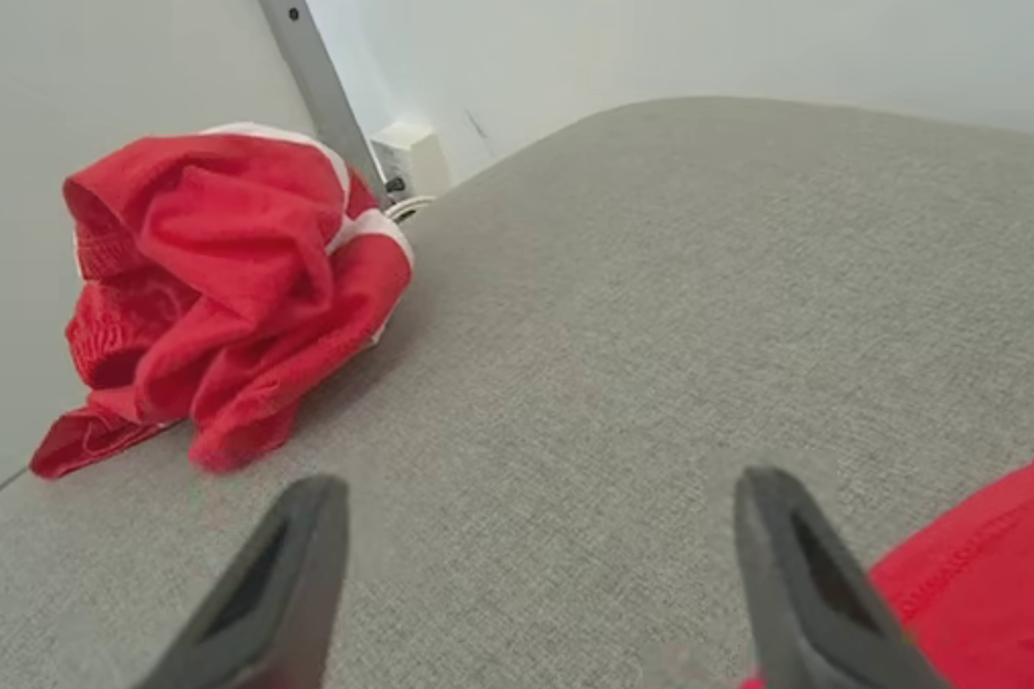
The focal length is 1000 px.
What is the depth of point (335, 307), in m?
0.347
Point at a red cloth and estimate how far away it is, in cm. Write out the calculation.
Position in the image: (248, 262)
Opposite edges: (209, 468), (249, 126)
Size in pixels = √((249 - 209)² + (468 - 126)²) = 344 px
Physical size ≈ 12.4 cm
Depth = focal length × physical size / size in pixels = 1000 × 12.4 / 344 = 36.0 cm
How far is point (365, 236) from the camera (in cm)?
37.2
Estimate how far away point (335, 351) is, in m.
0.341
